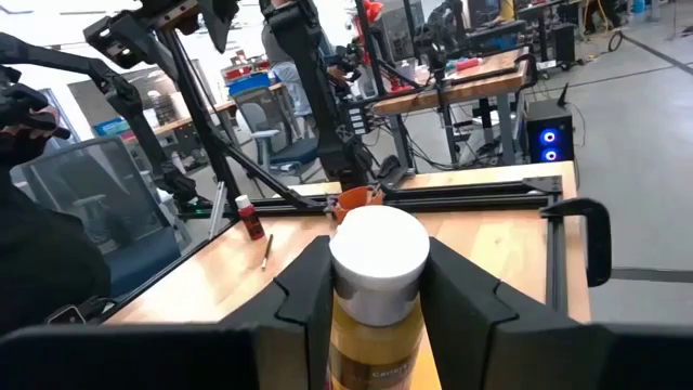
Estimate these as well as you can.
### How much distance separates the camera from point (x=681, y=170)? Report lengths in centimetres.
202.3 centimetres.

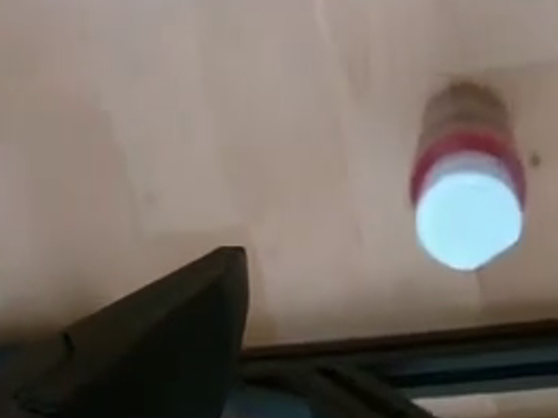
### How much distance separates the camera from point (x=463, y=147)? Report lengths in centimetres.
18.4 centimetres.

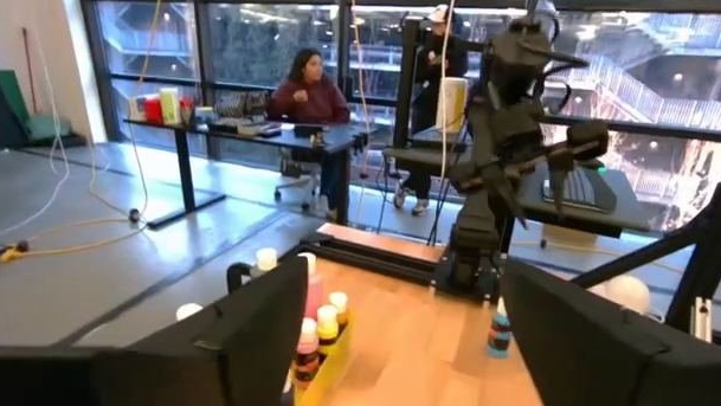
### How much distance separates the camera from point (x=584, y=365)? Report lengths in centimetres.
7.0 centimetres.

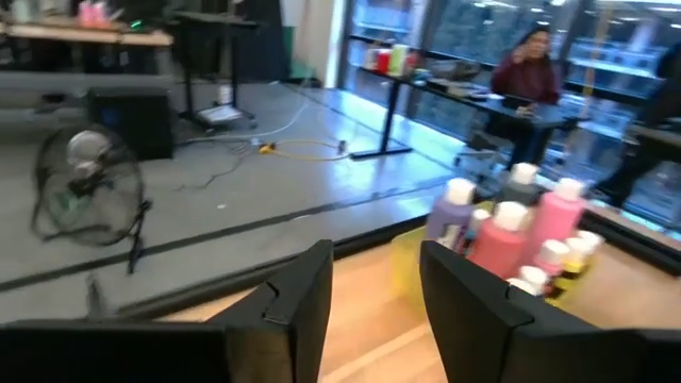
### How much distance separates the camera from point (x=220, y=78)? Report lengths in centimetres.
397.5 centimetres.

